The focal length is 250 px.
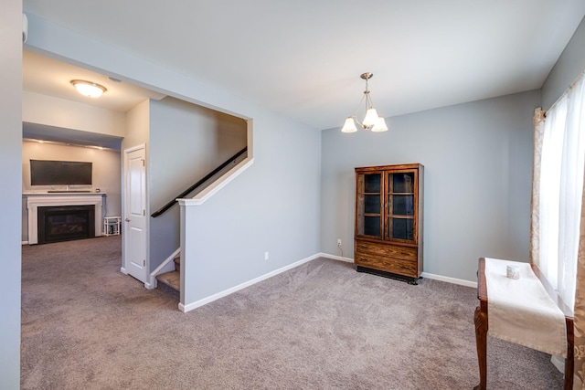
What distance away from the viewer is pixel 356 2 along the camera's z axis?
1.59 m

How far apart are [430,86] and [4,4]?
3.43 meters

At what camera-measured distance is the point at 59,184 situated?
6391mm

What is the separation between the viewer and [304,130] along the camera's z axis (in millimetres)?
4477

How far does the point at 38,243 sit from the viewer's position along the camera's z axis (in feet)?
19.5

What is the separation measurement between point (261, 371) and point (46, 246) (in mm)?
6753

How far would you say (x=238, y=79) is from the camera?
272cm

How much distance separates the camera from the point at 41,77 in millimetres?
2844

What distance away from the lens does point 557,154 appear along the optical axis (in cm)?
214

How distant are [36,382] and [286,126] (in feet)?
12.3

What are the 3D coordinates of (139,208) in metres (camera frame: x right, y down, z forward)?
(-2.24, 0.20, 3.62)

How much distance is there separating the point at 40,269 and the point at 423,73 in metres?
6.19

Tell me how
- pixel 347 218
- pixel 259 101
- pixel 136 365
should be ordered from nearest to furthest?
pixel 136 365 → pixel 259 101 → pixel 347 218

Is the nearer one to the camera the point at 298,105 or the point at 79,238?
the point at 298,105

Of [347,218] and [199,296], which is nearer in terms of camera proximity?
[199,296]

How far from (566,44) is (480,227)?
7.11ft

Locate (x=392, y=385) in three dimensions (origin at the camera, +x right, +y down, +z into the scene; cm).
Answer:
(68, 130, 168)

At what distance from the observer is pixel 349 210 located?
15.0ft

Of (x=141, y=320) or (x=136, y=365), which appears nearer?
(x=136, y=365)

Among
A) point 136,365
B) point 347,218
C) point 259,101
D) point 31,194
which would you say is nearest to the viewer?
point 136,365

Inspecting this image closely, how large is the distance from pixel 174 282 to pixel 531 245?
4002 mm

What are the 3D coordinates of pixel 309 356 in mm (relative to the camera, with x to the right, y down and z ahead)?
(136, 1297, 1978)

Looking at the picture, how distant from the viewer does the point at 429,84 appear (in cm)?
283
